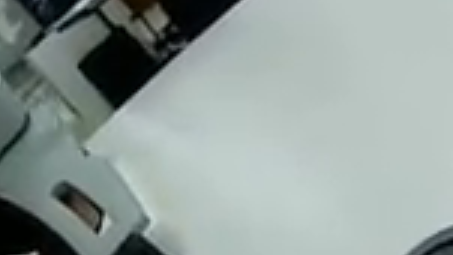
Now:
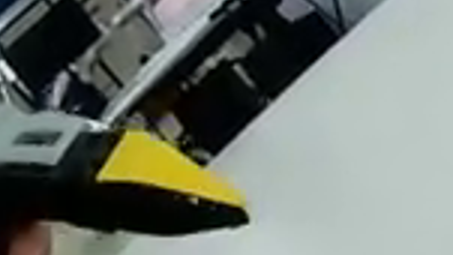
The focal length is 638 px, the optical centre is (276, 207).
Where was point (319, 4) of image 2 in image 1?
out of view
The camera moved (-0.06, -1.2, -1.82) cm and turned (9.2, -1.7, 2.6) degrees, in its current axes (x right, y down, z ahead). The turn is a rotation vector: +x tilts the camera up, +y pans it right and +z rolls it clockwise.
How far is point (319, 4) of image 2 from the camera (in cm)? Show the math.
Match in image 1: out of view, so can't triangulate
Depth ≈ 257.3 cm
